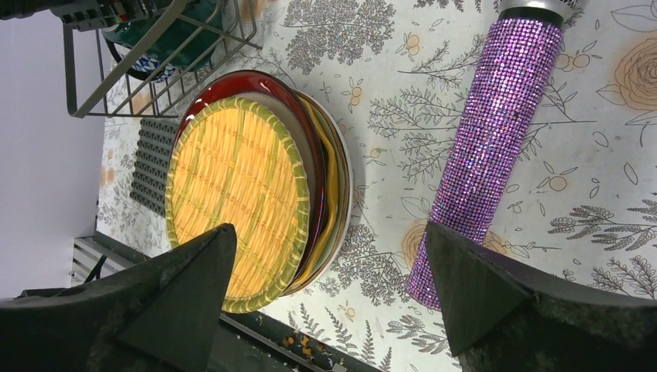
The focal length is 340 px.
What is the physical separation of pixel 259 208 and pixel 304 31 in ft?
0.604

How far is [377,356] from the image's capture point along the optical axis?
0.909 ft

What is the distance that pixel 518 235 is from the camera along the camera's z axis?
0.220 metres

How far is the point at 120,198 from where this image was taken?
1.833 ft

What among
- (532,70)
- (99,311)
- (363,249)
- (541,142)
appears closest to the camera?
(99,311)

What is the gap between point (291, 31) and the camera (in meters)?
0.341

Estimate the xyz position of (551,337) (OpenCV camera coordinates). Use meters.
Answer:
(0.042, 0.029, 0.064)

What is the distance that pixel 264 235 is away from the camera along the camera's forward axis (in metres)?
0.270

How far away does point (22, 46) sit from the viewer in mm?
568

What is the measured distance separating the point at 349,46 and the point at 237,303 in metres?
0.242

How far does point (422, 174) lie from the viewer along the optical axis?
0.849 ft

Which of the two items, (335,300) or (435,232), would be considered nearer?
(435,232)

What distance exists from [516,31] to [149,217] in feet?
1.661

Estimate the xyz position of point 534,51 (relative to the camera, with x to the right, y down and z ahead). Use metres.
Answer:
(0.113, -0.077, 0.184)

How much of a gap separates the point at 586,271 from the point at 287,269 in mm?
190

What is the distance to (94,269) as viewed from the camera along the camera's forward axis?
549 millimetres

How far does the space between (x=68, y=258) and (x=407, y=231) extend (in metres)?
0.719

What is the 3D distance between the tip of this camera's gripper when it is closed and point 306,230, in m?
0.084

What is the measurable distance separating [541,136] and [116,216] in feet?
2.024

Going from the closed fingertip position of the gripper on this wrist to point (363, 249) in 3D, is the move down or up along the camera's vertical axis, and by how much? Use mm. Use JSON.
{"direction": "down", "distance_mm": 33}

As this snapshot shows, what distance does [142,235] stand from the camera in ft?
1.676

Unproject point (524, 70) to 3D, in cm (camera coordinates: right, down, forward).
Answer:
(10.8, -6.7, 18.6)

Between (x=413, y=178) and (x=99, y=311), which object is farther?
(x=413, y=178)

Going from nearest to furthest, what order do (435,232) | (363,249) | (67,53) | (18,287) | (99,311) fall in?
(99,311)
(435,232)
(363,249)
(67,53)
(18,287)

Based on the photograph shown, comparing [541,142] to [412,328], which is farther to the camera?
[412,328]

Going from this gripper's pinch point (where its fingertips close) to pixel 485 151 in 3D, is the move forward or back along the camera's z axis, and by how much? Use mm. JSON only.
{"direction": "forward", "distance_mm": 50}

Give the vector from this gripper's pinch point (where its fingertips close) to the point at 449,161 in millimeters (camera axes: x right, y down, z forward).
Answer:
(77, -37, 67)
